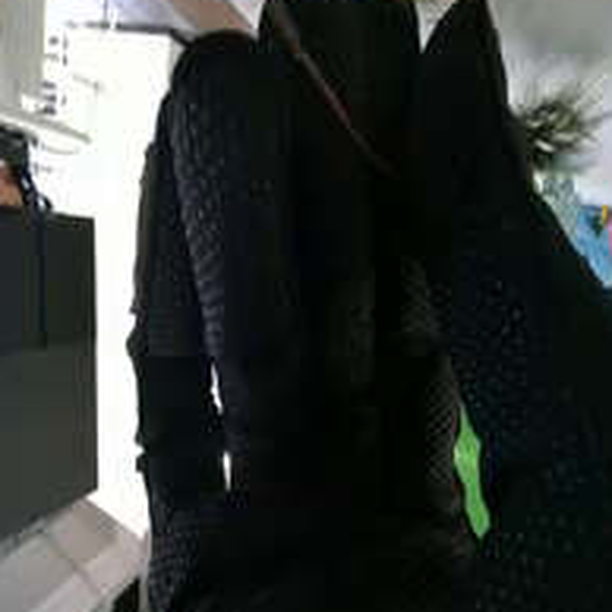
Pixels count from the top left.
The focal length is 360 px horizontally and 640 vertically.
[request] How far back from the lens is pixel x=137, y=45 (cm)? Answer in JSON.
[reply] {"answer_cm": 276.8}
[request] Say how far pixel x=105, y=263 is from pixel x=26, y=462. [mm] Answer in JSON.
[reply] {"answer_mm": 2532}
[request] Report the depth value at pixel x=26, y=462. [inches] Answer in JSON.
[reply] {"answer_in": 27.9}
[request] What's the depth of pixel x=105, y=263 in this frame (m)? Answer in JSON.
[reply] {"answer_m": 2.951}
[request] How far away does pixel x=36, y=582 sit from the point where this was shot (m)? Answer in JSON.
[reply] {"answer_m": 2.675}
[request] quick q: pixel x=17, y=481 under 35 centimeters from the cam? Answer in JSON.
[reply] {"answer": false}
